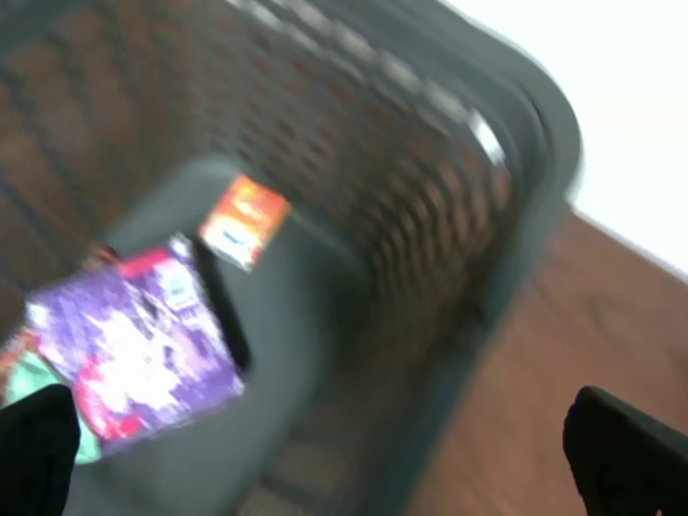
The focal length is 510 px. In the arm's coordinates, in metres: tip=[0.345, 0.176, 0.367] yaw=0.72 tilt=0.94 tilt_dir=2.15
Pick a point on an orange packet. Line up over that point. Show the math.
Orange packet: pixel (242, 223)
Going straight down, the gripper lands at: (233, 474)
Gap right in the picture ≈ -0.010 m
Gap up in the picture ≈ 0.210 m
Picture right, in the arm's axes = (cos(yaw), sin(yaw)) = (cos(0.72), sin(0.72)) = (0.752, 0.659)
Picture up, in the arm's axes = (-sin(yaw), cos(yaw)) = (-0.659, 0.752)
Move = gap right * picture right + gap up * picture up = -0.010 * (0.752, 0.659) + 0.210 * (-0.659, 0.752) = (-0.146, 0.151) m
Target = tip + move = (0.345, 0.176) + (-0.146, 0.151) = (0.199, 0.327) m
Distance to move = sqrt((-0.146)^2 + 0.151^2) = 0.210 m
Lined up before moving (within 0.02 m)? 0.210 >= 0.02, so no
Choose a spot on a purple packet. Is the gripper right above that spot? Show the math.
Purple packet: pixel (137, 345)
Going straight down, the gripper lands at: (233, 474)
Gap right in the picture ≈ -0.078 m
Gap up in the picture ≈ 0.082 m
Picture right, in the arm's axes = (cos(yaw), sin(yaw)) = (cos(0.72), sin(0.72)) = (0.752, 0.659)
Picture up, in the arm's axes = (-sin(yaw), cos(yaw)) = (-0.659, 0.752)
Move = gap right * picture right + gap up * picture up = -0.078 * (0.752, 0.659) + 0.082 * (-0.659, 0.752) = (-0.113, 0.010) m
Target = tip + move = (0.345, 0.176) + (-0.113, 0.010) = (0.232, 0.186) m
Distance to move = sqrt((-0.113)^2 + 0.010^2) = 0.113 m
Lined up (within 0.02 m)? 0.113 >= 0.02, so no
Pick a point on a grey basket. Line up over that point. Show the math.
Grey basket: pixel (521, 126)
Going straight down, the gripper lands at: (233, 474)
Gap right in the picture ≈ 0.136 m
Gap up in the picture ≈ 0.173 m
Picture right, in the arm's axes = (cos(yaw), sin(yaw)) = (cos(0.72), sin(0.72)) = (0.752, 0.659)
Picture up, in the arm's axes = (-sin(yaw), cos(yaw)) = (-0.659, 0.752)
Move = gap right * picture right + gap up * picture up = 0.136 * (0.752, 0.659) + 0.173 * (-0.659, 0.752) = (-0.012, 0.220) m
Target = tip + move = (0.345, 0.176) + (-0.012, 0.220) = (0.333, 0.396) m
Distance to move = sqrt((-0.012)^2 + 0.220^2) = 0.220 m
Lined up before moving (within 0.02 m)? 0.220 >= 0.02, so no
